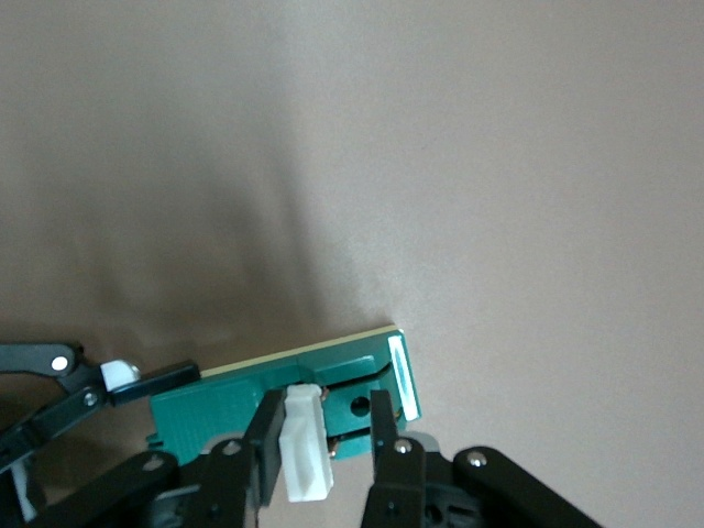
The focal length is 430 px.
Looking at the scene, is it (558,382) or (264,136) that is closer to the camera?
(264,136)

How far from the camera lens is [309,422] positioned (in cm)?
15.3

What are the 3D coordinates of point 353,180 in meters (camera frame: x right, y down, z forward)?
(-0.001, -0.044, 0.223)

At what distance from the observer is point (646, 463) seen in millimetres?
246

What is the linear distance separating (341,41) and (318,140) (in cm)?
5.4

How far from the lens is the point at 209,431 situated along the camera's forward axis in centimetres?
18.9

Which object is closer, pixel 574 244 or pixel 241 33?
pixel 241 33

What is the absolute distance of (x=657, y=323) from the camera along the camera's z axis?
0.805ft

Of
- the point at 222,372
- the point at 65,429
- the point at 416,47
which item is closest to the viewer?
the point at 65,429

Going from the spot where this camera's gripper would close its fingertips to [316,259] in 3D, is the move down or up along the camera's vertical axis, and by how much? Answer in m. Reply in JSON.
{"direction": "up", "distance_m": 0.063}

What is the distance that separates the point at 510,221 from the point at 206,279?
0.542 ft

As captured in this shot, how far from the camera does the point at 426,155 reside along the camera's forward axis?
0.23 m

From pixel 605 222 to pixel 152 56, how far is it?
258mm

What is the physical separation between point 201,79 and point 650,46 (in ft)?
0.82

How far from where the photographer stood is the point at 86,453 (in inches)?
8.23

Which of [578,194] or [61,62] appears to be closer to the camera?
[61,62]

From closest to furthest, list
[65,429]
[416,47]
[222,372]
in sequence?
1. [65,429]
2. [222,372]
3. [416,47]

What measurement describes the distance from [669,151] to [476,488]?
0.793ft

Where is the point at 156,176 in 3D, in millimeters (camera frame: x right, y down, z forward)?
(-99, -45, 212)

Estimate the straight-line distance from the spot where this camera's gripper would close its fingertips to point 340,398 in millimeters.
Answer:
16

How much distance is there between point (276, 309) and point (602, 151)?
202mm

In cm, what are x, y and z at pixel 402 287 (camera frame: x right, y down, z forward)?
(2.5, 1.2, 22.7)

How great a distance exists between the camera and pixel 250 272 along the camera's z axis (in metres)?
0.22

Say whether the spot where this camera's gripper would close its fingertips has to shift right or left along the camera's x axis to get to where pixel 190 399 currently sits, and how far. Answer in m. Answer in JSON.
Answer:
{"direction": "left", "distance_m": 0.062}

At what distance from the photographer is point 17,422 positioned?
0.548 ft

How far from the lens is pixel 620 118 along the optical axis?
0.788 ft

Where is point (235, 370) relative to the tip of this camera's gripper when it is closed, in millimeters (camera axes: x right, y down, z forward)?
(-46, -10, 38)
